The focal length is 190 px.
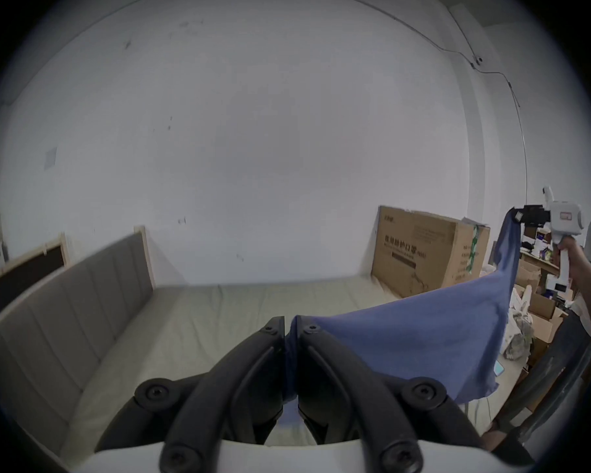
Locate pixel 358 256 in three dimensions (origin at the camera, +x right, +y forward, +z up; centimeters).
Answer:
(44.5, 126.5, -13.8)

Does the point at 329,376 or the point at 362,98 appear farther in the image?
the point at 362,98

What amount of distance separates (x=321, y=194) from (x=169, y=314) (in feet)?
3.491

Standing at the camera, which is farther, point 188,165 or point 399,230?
point 399,230

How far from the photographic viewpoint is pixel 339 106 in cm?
99.2

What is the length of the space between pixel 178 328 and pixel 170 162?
2.877 feet

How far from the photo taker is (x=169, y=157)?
0.841 meters

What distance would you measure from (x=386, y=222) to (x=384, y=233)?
2.87 inches

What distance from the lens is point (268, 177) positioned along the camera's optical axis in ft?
3.312

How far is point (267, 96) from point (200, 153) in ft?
1.696

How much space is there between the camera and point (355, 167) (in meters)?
1.110

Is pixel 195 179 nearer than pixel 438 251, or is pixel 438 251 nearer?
pixel 438 251

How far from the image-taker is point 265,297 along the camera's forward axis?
37.84 inches

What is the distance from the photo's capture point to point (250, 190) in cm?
100.3

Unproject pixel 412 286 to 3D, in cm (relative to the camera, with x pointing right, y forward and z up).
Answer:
(67.6, 91.2, -28.0)

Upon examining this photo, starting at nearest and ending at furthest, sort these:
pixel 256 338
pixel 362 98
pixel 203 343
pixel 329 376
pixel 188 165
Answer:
pixel 329 376 < pixel 256 338 < pixel 203 343 < pixel 188 165 < pixel 362 98

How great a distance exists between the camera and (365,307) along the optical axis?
0.878 metres

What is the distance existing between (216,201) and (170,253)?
1.409ft

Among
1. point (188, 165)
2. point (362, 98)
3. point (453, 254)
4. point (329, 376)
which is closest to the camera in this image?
point (329, 376)

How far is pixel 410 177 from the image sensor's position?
4.022 feet

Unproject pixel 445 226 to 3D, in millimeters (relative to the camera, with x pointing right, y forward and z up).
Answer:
(723, 711, 52)

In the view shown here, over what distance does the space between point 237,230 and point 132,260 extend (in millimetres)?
620

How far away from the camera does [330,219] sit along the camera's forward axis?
45.43 inches
